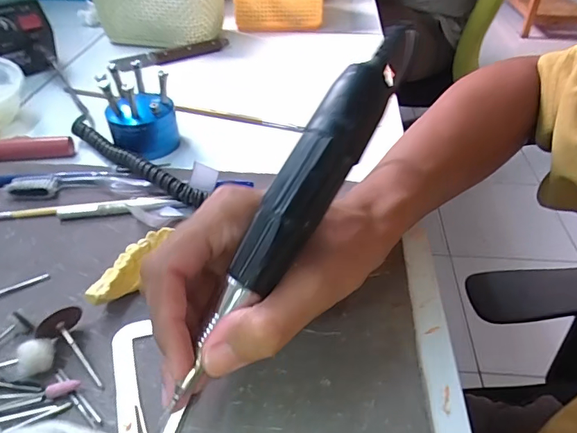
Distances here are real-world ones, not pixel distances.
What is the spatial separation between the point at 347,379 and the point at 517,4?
260.4 centimetres

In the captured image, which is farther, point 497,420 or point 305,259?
point 497,420

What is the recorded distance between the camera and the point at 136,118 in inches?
14.87

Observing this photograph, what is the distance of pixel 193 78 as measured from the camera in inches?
22.98

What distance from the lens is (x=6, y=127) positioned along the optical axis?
0.442 meters

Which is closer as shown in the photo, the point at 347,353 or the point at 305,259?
the point at 305,259

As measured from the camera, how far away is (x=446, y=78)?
114.4cm

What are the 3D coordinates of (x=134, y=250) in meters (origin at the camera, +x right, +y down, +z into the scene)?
(-0.094, 0.020, 0.274)

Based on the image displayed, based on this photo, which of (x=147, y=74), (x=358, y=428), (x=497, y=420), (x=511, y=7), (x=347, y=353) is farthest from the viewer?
(x=511, y=7)

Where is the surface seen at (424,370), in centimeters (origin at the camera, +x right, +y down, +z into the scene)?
(7.2, 8.2, 23.9)

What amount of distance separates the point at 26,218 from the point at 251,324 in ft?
0.790

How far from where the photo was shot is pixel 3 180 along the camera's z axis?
35.8cm

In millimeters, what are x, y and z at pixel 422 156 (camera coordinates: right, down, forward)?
(85, -38, 287)

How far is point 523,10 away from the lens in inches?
93.61

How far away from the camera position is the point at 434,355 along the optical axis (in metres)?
0.247

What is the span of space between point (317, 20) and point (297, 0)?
3.8 centimetres

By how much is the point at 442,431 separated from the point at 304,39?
55.4 centimetres

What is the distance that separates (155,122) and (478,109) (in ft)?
0.831

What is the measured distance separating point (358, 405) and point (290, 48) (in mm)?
533

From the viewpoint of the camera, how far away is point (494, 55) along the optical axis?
94.54 inches

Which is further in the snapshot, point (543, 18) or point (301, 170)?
point (543, 18)

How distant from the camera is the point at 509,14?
2291 millimetres

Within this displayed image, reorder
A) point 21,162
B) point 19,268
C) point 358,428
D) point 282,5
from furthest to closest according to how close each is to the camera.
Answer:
point 282,5 → point 21,162 → point 19,268 → point 358,428
